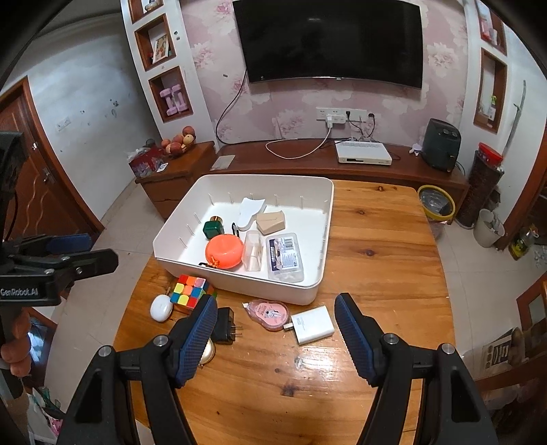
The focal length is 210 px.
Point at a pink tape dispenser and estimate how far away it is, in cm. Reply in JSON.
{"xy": [269, 313], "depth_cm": 31.6}
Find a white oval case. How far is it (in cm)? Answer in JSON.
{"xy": [161, 307], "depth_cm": 33.4}
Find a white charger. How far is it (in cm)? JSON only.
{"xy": [313, 325], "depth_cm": 28.6}
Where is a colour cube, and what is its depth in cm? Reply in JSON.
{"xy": [188, 289], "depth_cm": 31.8}
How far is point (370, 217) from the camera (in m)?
0.435
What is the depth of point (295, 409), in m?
0.230
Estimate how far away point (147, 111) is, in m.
2.005
